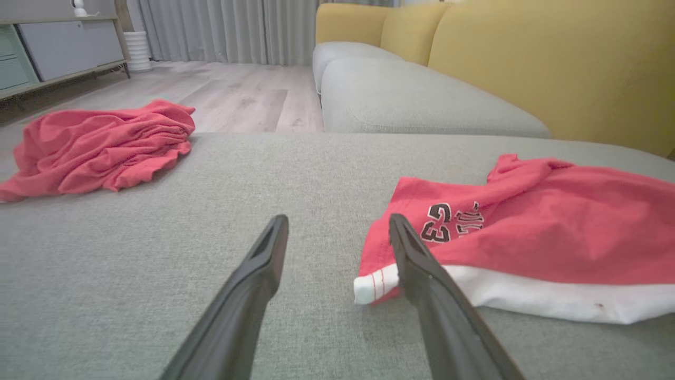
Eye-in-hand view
How much extra distance from the camera does the spot at column 185, row 97 have compared with the spot at column 154, row 173?
Options: 3269 millimeters | 1578 millimeters
1578 millimeters
Tell me the distance between the spot at column 154, row 173 and the spot at column 314, row 336.
Options: 257 millimeters | 451 millimeters
257 millimeters
Any idea how far the spot at column 185, row 97 is from the spot at column 482, row 286?
Options: 4239 millimeters | 2239 millimeters
2239 millimeters
